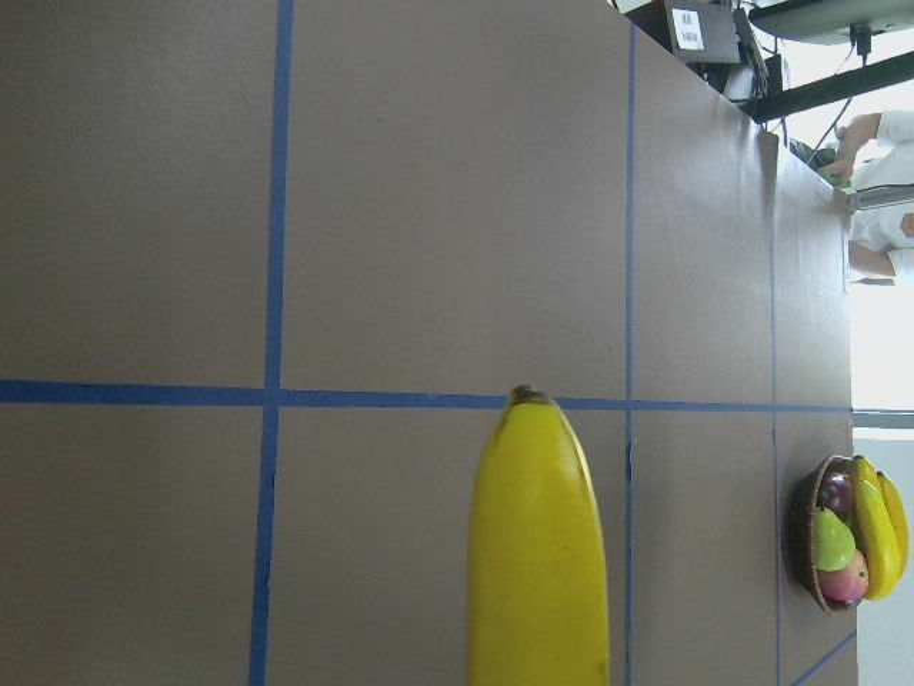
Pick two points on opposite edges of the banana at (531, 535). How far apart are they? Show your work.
Actual size ≈ 3.5 cm
Edges: (470, 535), (601, 535)
Size in the image = 601 - 470 = 131 px
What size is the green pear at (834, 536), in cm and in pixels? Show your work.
Actual size ≈ 7.8 cm
Edges: (834, 513), (834, 570)
Size in the image = 570 - 513 = 57 px
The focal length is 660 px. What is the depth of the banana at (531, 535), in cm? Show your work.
Depth = focal length · actual size / size in the image = 660 · 3.5 / 131 = 17.6 cm
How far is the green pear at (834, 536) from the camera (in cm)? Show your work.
Depth = focal length · actual size / size in the image = 660 · 7.8 / 57 = 90.3 cm
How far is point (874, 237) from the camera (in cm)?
203.8
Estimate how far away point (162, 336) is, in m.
0.34
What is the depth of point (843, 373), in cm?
118.9
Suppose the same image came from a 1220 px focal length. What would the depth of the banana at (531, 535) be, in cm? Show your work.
Depth = focal length · actual size / size in the image = 1220 · 3.5 / 131 = 32.6 cm
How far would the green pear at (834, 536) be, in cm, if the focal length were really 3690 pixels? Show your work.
Depth = focal length · actual size / size in the image = 3690 · 7.8 / 57 = 504.9 cm
